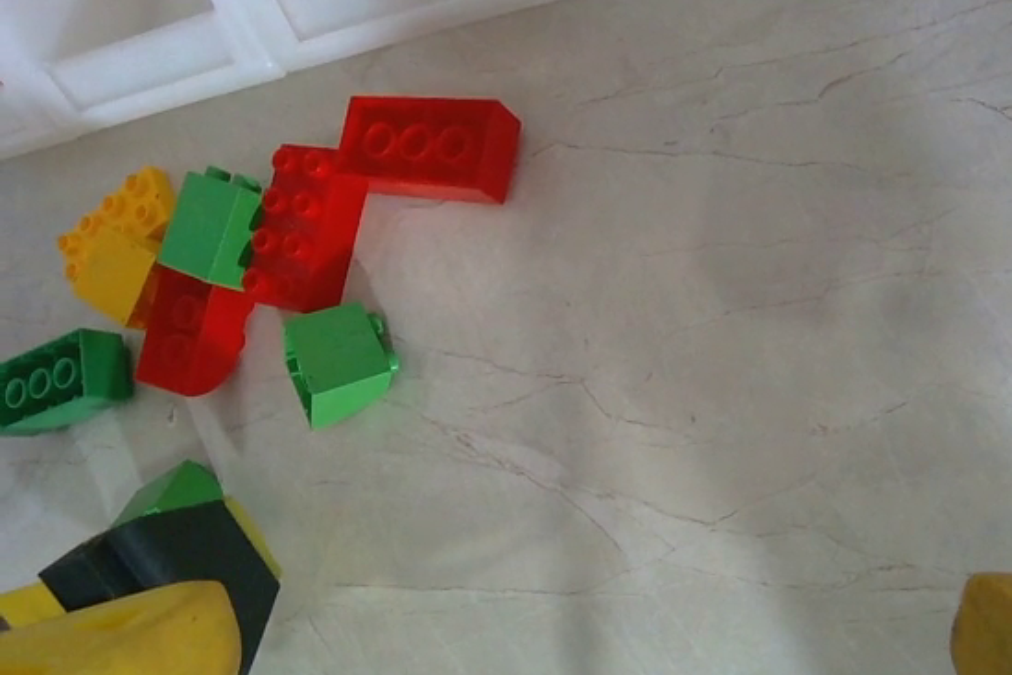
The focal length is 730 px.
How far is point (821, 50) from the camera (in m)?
0.23
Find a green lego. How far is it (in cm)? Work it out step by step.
Position in the image: (341, 362)
Edge pixels: (321, 310), (360, 409)
Size in pixels = √((360 - 321)² + (409 - 310)²) = 106 px
Real size ≈ 3.9 cm
Depth = focal length · real size / size in pixels = 730 · 3.9 / 106 = 26.9 cm
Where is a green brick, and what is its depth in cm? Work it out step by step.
Position in the image: (76, 375)
Edge pixels: (44, 346), (77, 422)
Size in pixels = √((77 - 44)² + (422 - 346)²) = 83 px
Real size ≈ 3.6 cm
Depth = focal length · real size / size in pixels = 730 · 3.6 / 83 = 31.7 cm
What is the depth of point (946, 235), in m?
0.21
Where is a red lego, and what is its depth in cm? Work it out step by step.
Position in the image: (428, 148)
Edge pixels: (426, 196), (433, 99)
Size in pixels = √((433 - 426)² + (196 - 99)²) = 97 px
Real size ≈ 3.4 cm
Depth = focal length · real size / size in pixels = 730 · 3.4 / 97 = 25.6 cm
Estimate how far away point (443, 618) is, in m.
0.25
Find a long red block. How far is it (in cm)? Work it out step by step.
Position in the image: (194, 342)
Edge pixels: (182, 393), (207, 283)
Size in pixels = √((207 - 182)² + (393 - 283)²) = 113 px
Real size ≈ 4.4 cm
Depth = focal length · real size / size in pixels = 730 · 4.4 / 113 = 28.4 cm
